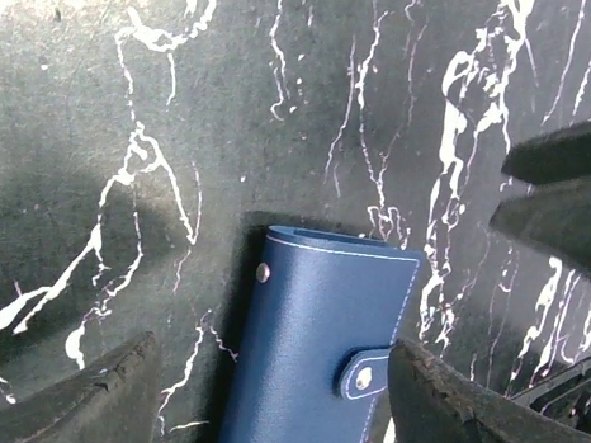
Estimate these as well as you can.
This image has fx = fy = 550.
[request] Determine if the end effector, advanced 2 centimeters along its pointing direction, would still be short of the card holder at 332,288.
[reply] Yes.
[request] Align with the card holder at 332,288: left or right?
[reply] right
